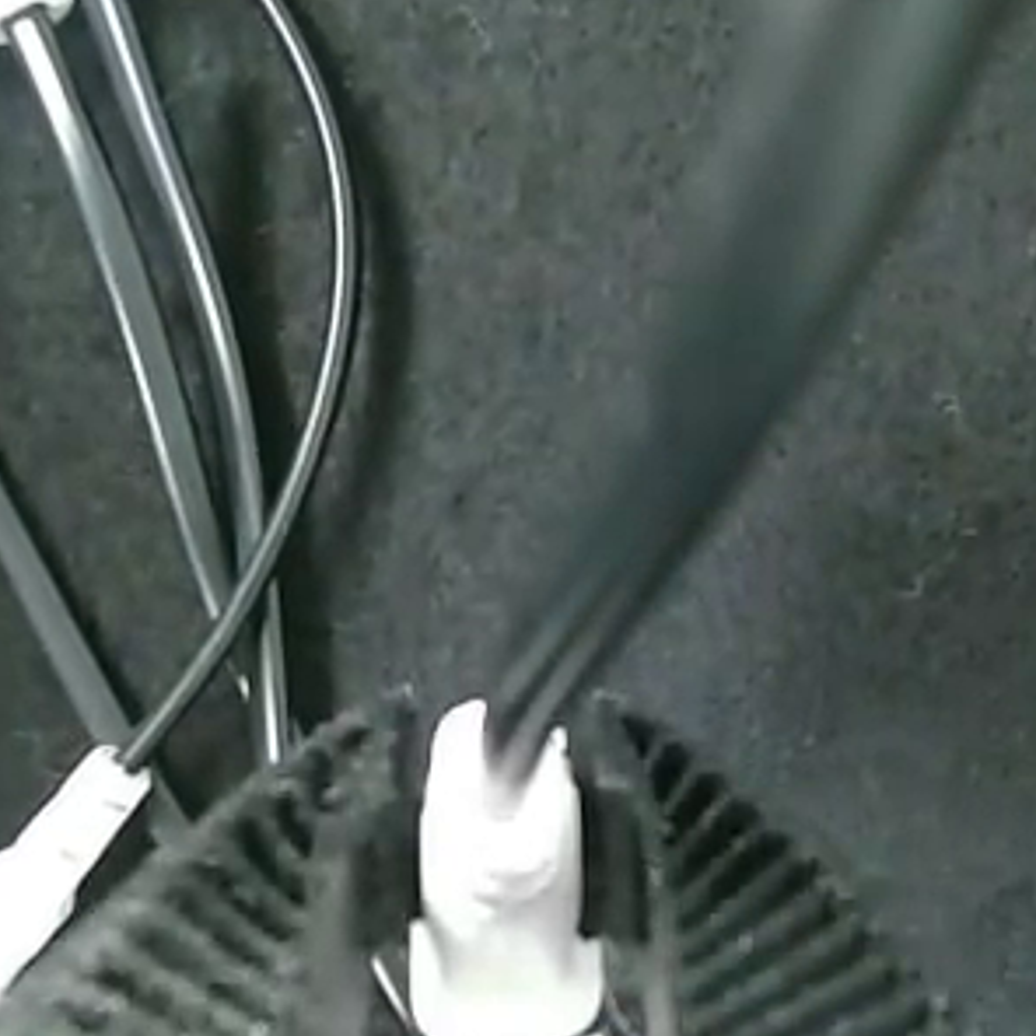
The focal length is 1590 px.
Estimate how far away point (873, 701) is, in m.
0.174
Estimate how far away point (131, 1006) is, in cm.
9.4
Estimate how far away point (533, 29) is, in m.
0.179
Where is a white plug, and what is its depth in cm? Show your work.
Pixel: (505, 974)
Opposite edges: (421, 872), (582, 881)
Span in the image = √((582 - 421)² + (881 - 872)²) = 161 px
True span ≈ 1.2 cm
Distance from the camera = focal length × true span / span in the image = 1590 × 1.2 / 161 = 11.9 cm
